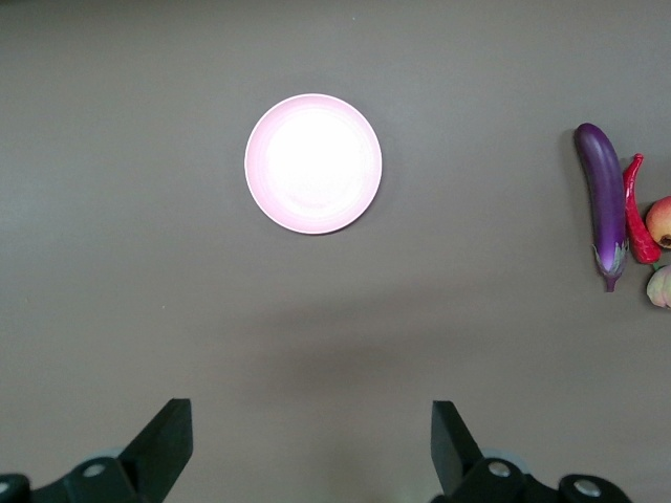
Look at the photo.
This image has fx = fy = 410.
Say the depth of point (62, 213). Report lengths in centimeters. 62.8 centimeters
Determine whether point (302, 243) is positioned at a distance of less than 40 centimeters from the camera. no
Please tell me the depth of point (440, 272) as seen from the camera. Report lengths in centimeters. 62.1 centimeters
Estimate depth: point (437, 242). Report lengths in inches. 24.2 inches
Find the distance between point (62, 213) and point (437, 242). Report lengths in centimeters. 58.3 centimeters
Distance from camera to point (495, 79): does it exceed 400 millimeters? yes
